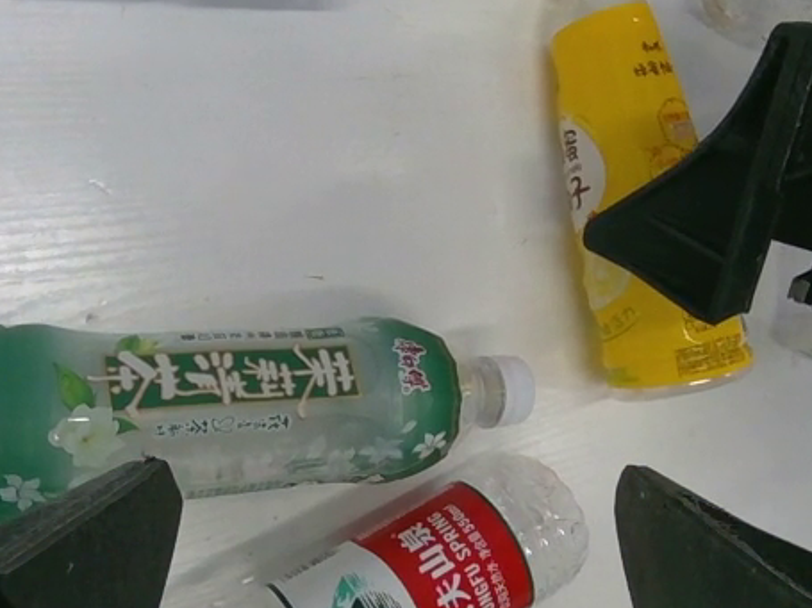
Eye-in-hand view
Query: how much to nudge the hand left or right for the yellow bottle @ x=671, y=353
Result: Best guess: 114 millimetres right.
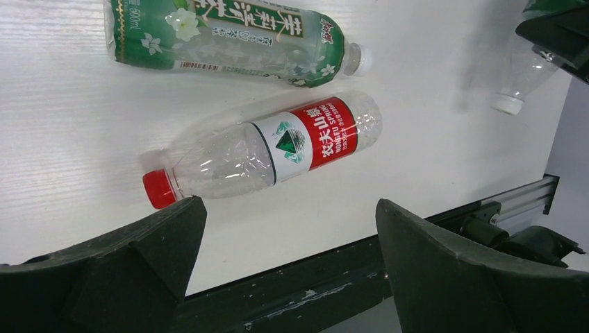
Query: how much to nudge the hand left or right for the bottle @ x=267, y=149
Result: Best guess: 23 millimetres left.
